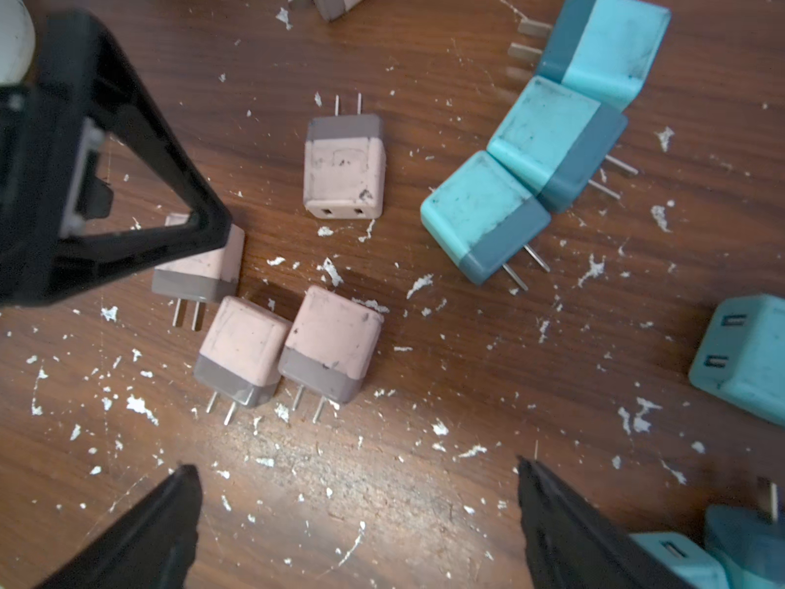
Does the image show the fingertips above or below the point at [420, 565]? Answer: above
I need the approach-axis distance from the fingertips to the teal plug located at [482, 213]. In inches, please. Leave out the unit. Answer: 3.6
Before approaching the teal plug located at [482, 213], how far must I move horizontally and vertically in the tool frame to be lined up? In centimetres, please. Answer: right 6.2; up 5.2
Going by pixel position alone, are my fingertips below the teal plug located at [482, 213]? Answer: yes
